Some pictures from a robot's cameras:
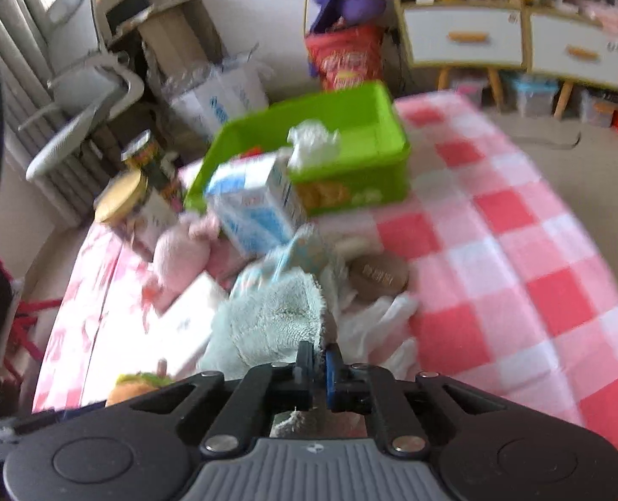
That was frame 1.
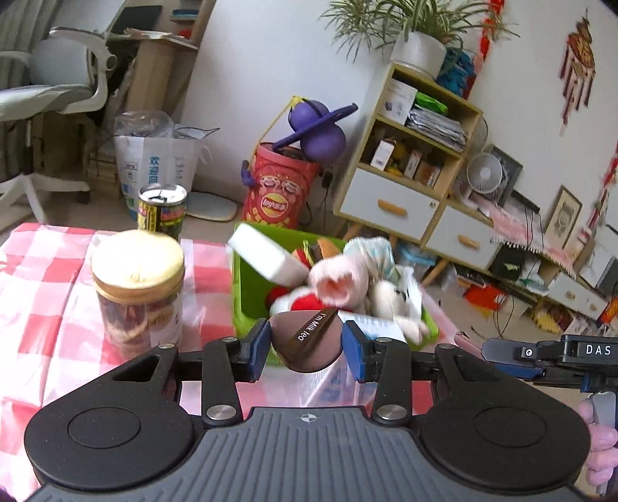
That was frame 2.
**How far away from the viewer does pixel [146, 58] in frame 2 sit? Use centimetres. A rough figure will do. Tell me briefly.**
Around 79 cm.

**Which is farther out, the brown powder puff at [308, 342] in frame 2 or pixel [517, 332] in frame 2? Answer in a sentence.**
Pixel [517, 332] in frame 2 lies farther out.

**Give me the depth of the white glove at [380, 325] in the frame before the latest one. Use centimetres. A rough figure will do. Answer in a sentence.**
The white glove at [380, 325] in the frame before the latest one sits about 23 cm away.

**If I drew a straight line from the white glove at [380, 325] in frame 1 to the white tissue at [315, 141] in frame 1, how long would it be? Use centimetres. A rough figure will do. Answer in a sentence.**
The distance is about 19 cm.

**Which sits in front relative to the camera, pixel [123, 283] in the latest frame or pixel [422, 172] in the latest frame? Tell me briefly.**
Should be pixel [123, 283] in the latest frame.

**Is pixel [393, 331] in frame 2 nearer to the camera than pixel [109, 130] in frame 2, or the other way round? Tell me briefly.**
Pixel [393, 331] in frame 2, I think.

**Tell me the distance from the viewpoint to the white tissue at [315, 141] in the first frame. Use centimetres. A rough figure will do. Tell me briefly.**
31 cm.

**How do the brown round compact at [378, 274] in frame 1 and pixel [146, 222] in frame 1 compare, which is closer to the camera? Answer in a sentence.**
I'd say the brown round compact at [378, 274] in frame 1.

